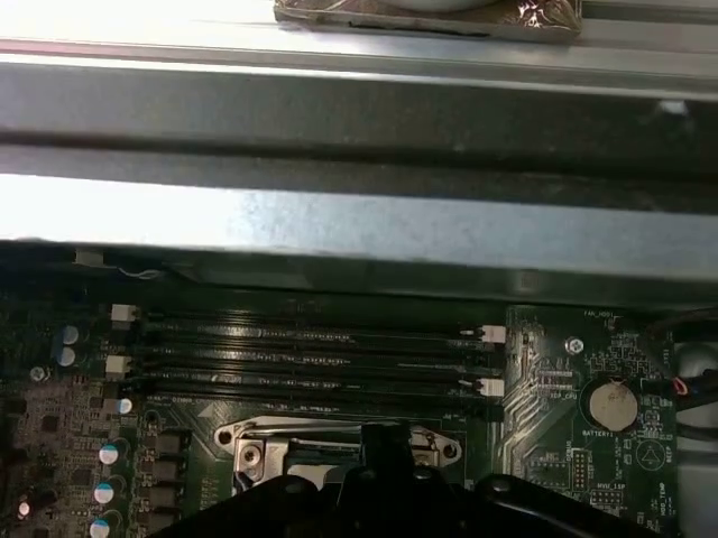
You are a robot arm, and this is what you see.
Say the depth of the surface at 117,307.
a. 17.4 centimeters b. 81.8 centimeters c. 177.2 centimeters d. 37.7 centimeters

a. 17.4 centimeters

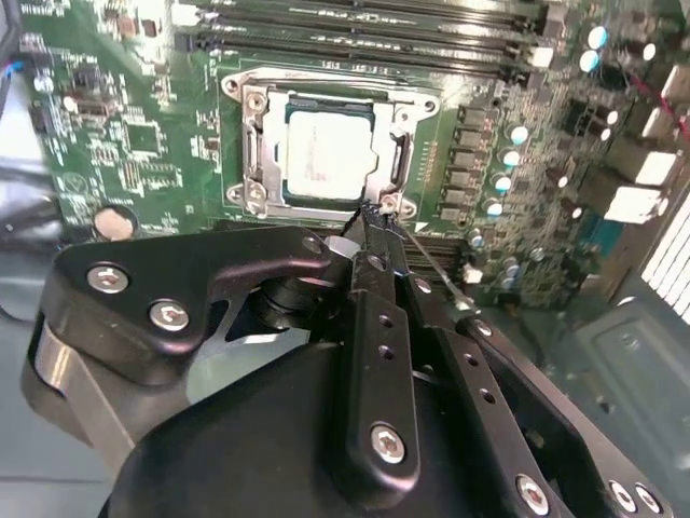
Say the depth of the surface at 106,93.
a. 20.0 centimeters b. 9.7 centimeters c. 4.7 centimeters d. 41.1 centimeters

a. 20.0 centimeters

